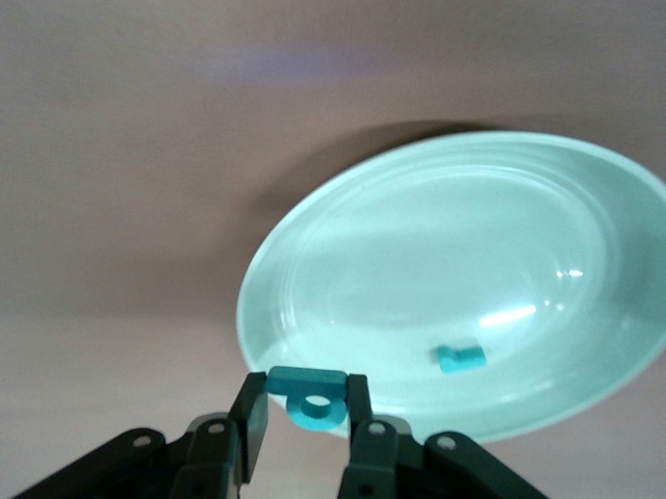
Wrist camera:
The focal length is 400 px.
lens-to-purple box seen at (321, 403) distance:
Not in frame
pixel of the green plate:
(312, 260)
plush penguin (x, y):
No plush penguin visible
